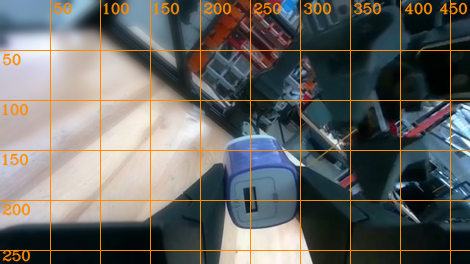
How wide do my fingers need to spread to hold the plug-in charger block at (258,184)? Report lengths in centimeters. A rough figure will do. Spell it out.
three centimetres

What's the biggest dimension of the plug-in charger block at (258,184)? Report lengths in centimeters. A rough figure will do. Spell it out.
four centimetres

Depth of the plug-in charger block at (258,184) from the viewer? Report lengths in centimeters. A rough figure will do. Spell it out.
nine centimetres

